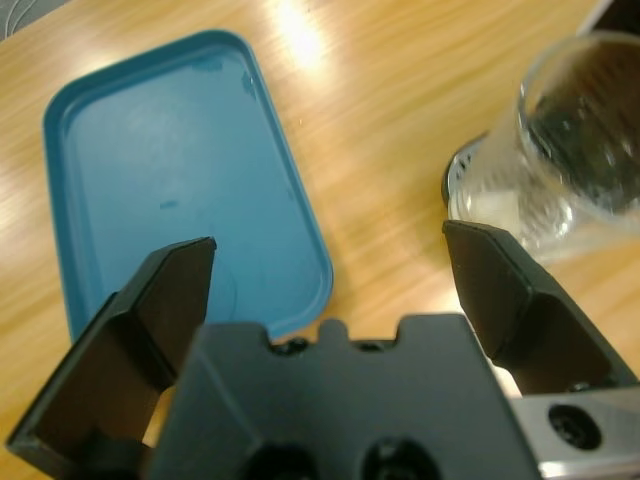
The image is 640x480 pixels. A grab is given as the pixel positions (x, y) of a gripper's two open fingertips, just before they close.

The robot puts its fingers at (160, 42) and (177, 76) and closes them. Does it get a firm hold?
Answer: Yes

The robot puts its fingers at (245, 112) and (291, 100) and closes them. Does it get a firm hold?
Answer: Yes

